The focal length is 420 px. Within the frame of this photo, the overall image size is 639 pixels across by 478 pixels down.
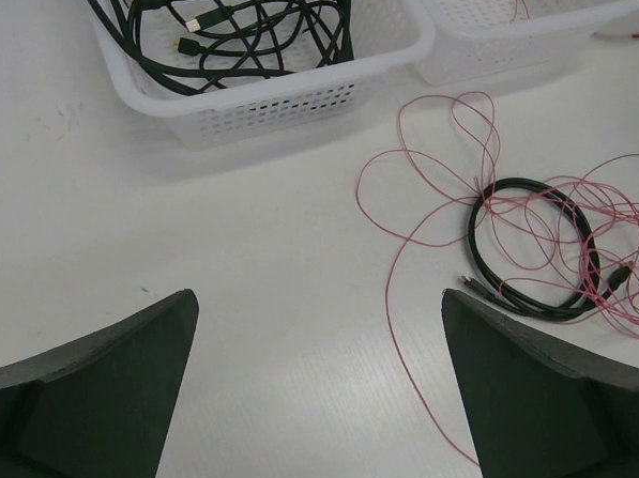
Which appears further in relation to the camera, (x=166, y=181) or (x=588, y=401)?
(x=166, y=181)

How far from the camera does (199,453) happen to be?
0.978 feet

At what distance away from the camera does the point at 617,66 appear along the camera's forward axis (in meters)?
0.511

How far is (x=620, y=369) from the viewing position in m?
0.079

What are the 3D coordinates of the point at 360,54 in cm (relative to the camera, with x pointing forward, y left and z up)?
(45.2, -4.3, 19.7)

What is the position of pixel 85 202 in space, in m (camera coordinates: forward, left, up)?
(0.364, 0.203, 0.031)

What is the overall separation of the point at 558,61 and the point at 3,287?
61.3cm

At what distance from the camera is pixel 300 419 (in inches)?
12.35

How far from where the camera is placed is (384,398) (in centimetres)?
32.6

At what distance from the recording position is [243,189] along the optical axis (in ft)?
1.263

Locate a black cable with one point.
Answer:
[472,232]

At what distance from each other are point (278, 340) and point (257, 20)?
33.5 centimetres

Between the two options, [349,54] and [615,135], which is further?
[615,135]

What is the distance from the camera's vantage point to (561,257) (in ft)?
1.288

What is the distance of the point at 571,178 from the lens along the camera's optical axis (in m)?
0.433

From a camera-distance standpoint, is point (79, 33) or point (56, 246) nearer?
point (56, 246)

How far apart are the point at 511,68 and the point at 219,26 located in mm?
322

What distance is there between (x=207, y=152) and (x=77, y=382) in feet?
1.119
